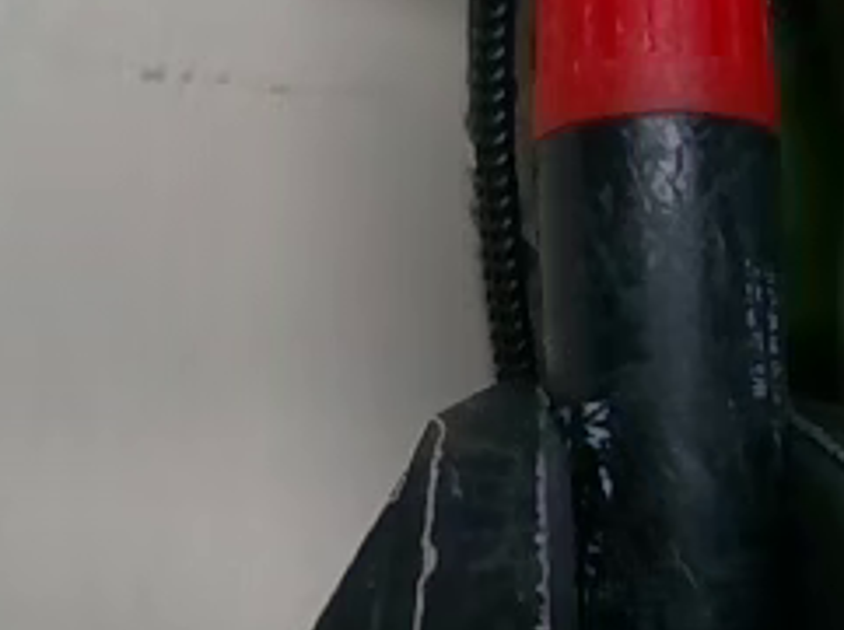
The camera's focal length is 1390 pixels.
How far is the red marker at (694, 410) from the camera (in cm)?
9.0
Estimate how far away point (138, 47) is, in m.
0.162
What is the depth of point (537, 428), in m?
0.088
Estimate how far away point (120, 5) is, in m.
0.162
